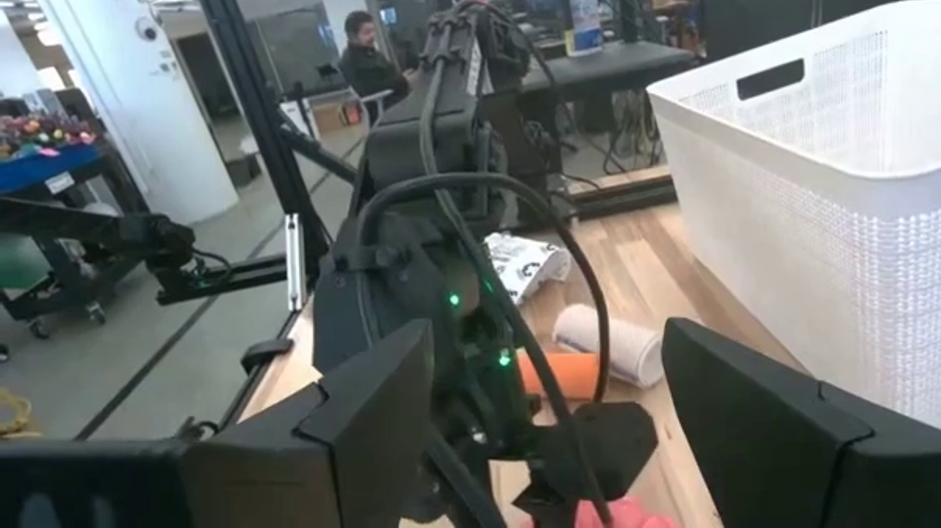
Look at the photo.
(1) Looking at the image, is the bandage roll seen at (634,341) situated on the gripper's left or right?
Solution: right
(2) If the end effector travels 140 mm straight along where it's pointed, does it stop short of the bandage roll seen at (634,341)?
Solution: yes
